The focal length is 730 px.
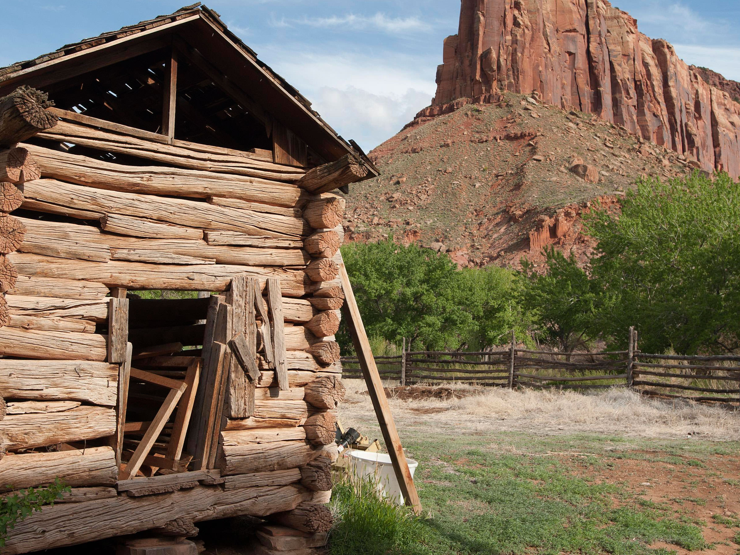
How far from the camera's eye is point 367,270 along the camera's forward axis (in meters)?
29.7

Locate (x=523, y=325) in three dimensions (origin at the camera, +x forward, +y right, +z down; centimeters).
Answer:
(3483, 715, 222)

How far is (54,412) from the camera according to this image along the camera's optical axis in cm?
510

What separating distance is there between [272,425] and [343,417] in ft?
32.5

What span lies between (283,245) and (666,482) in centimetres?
590

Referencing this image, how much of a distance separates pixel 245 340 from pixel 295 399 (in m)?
0.84

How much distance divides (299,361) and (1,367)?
260cm

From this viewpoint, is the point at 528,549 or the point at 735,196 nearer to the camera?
the point at 528,549

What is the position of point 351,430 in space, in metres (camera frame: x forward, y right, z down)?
(8.53, -0.22, 1.77)

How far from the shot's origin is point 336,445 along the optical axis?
297 inches

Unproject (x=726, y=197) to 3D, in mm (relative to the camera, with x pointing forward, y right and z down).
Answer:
(27165, 12811, -2875)

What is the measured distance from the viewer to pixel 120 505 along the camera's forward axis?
5353mm

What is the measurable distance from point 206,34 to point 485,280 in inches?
1308

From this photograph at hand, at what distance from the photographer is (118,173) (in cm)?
562

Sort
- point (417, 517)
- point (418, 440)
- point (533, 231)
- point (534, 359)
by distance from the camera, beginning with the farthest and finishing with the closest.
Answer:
point (533, 231) → point (534, 359) → point (418, 440) → point (417, 517)

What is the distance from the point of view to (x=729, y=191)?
2865 centimetres

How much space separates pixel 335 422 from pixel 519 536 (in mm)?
1994

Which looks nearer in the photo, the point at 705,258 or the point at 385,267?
the point at 705,258

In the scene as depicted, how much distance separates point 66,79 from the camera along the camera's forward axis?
5.72 meters

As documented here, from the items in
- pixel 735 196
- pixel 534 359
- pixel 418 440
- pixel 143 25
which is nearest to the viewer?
pixel 143 25

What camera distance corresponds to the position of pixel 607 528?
732cm

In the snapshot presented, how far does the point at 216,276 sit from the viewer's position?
611 centimetres

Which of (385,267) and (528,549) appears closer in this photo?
(528,549)
